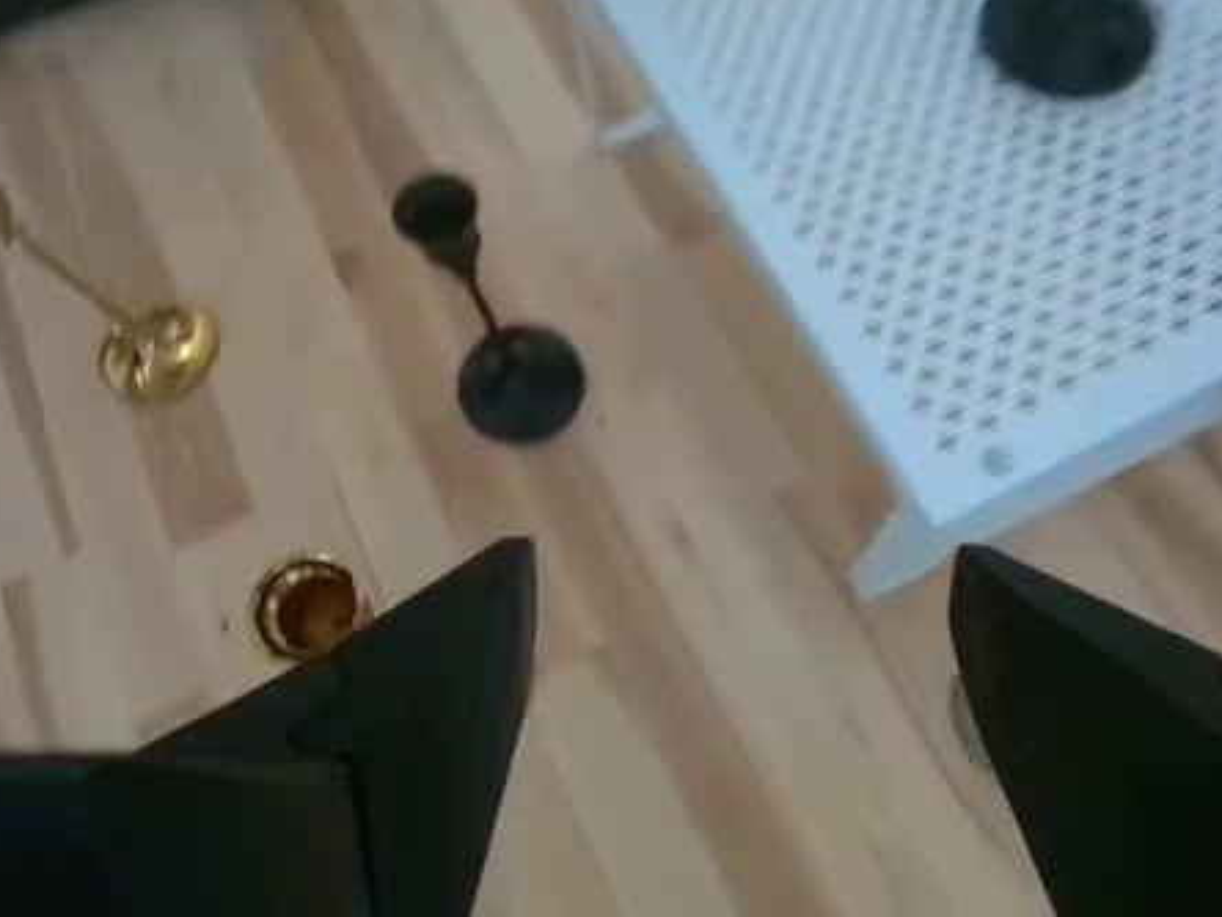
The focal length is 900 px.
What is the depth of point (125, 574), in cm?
45.8
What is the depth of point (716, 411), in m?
0.476
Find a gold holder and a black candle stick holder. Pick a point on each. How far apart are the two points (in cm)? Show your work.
Gold holder: pixel (309, 609), depth ≈ 44.5 cm
Black candle stick holder: pixel (524, 378), depth ≈ 46.8 cm
Offset across the image ≈ 15.5 cm
Depth offset = 46.8 - 44.5 = 2.3 cm
Total distance = sqrt(offset across the image^2 + depth offset^2) = sqrt(15.5^2 + 2.3^2) = 15.7 cm
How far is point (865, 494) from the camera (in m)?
0.456
